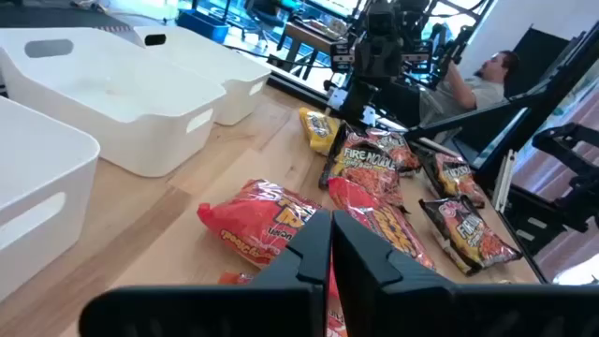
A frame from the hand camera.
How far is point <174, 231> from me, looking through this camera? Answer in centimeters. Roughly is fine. 28 cm
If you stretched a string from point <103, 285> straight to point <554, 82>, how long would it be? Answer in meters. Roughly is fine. 0.92 m
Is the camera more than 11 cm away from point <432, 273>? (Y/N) N
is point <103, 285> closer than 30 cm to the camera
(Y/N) Y
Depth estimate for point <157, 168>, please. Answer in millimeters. 325 mm
